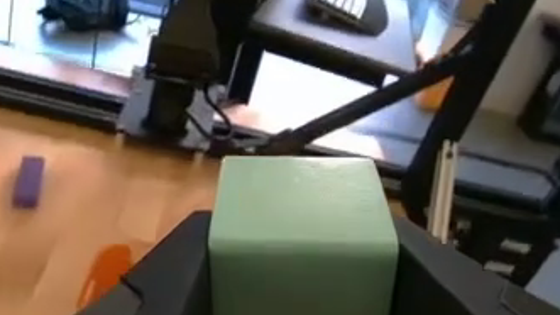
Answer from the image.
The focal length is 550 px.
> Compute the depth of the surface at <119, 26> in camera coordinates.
311 centimeters.
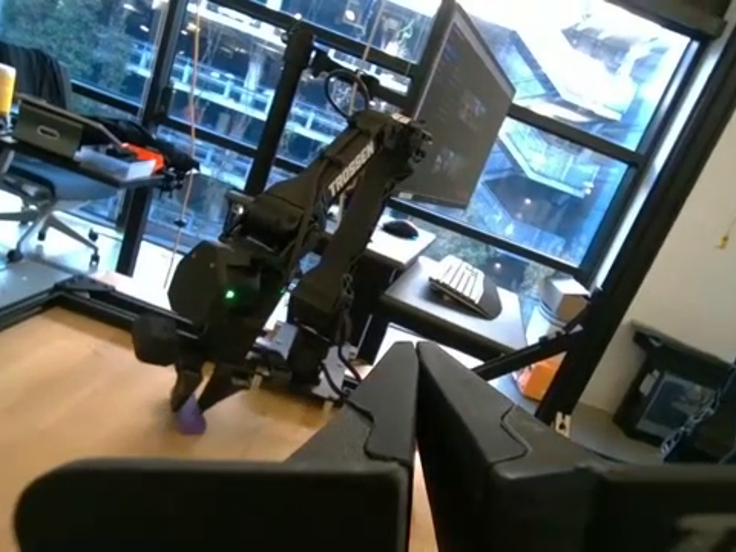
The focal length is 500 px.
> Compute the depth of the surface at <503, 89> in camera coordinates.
132 centimeters.
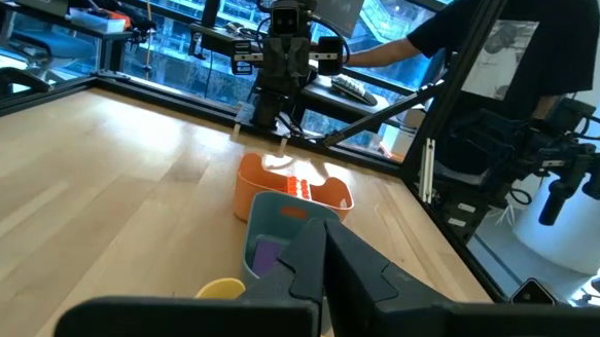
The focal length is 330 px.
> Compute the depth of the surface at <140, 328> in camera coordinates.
3 centimeters.
